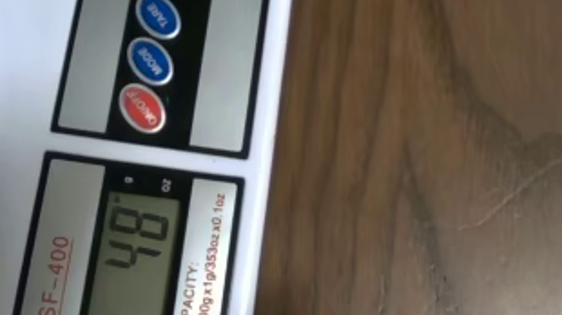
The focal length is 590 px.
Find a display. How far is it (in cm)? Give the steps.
Location: (136, 239)
Edge pixels: (91, 287), (165, 298)
Size in the image = √((165 - 91)² + (298 - 287)²) = 75 px
Actual size ≈ 2.0 cm
Depth = focal length × actual size / size in the image = 590 × 2.0 / 75 = 15.7 cm
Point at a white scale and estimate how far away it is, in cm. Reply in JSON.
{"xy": [33, 256], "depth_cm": 15.8}
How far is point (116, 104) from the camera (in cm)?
16.7
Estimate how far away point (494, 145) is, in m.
0.178
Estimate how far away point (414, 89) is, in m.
0.183
